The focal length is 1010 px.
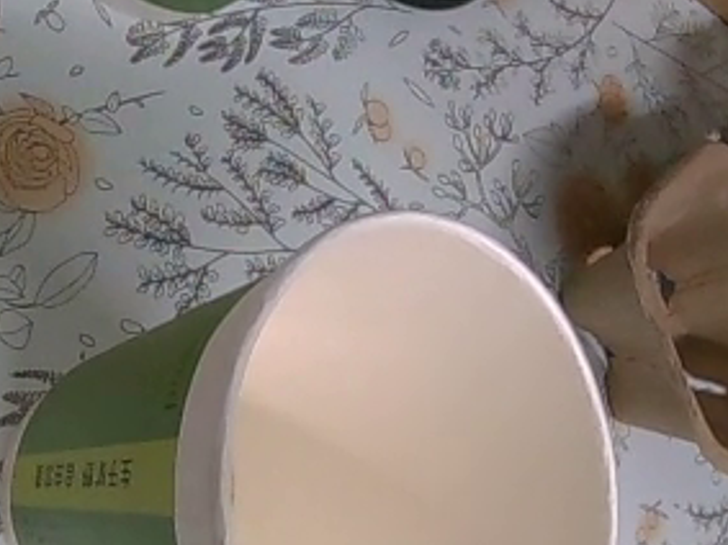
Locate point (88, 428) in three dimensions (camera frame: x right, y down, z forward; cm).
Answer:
(-5.0, 2.8, 17.7)

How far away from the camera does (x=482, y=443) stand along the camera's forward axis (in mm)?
202

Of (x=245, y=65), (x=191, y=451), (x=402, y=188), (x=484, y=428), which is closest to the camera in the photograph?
(x=191, y=451)

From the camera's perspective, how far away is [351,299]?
0.191 meters

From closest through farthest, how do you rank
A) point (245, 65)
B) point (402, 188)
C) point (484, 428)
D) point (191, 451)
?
point (191, 451)
point (484, 428)
point (245, 65)
point (402, 188)

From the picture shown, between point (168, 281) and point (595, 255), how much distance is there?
18.4 cm

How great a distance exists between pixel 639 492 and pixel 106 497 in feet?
0.858

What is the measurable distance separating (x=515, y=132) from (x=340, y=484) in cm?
17.8

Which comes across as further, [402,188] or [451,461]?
[402,188]

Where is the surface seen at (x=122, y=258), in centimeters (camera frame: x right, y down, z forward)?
(-6.2, -0.4, 25.1)

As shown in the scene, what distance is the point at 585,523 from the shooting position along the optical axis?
0.609 feet

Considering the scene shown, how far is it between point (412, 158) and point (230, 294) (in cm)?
17.0

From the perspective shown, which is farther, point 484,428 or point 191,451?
point 484,428

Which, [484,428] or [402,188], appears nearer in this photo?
[484,428]

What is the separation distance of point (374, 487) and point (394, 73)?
0.156m

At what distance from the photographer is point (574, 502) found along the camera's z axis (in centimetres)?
18.8

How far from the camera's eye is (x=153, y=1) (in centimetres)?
25.3

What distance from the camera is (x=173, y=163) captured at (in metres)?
0.267

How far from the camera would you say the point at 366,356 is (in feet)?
0.690

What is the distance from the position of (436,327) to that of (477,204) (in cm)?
15.6

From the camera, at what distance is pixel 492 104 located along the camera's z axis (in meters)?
0.361

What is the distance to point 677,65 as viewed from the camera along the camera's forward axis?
44.9cm

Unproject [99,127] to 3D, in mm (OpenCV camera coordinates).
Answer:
(-68, -37, 253)
